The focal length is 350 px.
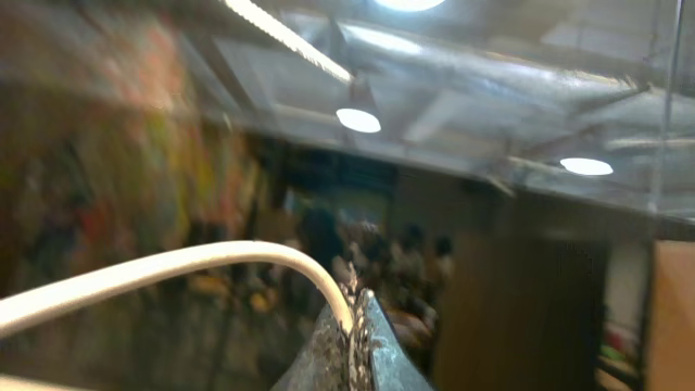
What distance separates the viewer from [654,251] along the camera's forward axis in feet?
1.703

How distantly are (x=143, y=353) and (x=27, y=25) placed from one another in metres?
1.591

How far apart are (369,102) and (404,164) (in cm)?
51.4

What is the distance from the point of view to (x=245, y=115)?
2362mm

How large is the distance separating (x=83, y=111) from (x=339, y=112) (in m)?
1.452

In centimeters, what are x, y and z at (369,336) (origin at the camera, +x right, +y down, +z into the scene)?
(0.5, 2.8, 7.0)

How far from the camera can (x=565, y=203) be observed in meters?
2.565

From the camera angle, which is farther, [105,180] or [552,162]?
[552,162]

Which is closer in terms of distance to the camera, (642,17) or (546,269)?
(546,269)

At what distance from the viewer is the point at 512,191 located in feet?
8.567

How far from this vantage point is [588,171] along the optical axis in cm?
241.5

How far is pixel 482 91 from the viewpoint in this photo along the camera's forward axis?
2.302 metres

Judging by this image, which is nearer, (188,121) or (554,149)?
(188,121)

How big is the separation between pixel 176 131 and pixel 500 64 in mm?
2020

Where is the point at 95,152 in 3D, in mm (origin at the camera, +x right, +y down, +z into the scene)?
(-1186, -194, 1662)

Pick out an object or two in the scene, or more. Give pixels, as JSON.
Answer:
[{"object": "white cable", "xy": [163, 270]}]

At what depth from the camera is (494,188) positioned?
2607mm

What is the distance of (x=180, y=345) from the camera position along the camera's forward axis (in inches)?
71.41
